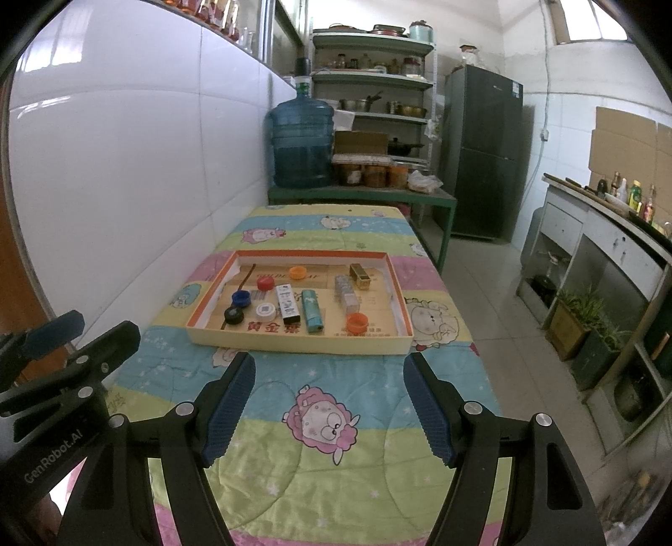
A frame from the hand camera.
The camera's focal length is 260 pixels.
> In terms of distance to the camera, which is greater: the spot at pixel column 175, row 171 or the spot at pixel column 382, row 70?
The spot at pixel column 382, row 70
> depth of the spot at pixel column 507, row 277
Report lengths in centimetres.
149.5 cm
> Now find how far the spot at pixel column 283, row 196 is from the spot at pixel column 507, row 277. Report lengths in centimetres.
153.2 cm
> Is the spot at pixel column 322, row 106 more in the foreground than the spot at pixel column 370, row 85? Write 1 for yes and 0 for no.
1
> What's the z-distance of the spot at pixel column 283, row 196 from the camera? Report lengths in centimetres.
102.7 cm
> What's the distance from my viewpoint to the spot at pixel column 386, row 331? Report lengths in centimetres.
35.7 cm
